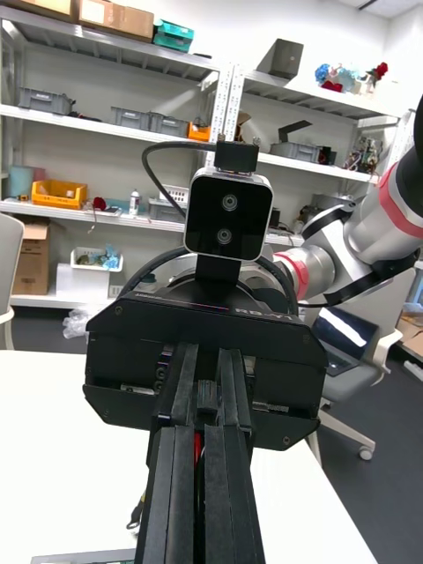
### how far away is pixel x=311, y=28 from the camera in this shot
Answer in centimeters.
269.6 centimeters

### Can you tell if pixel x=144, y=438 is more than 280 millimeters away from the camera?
yes

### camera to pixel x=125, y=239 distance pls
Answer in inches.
110.6 inches

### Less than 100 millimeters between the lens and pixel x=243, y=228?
no

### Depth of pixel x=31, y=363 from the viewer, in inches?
32.6 inches

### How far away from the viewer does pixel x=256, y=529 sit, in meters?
0.076 meters

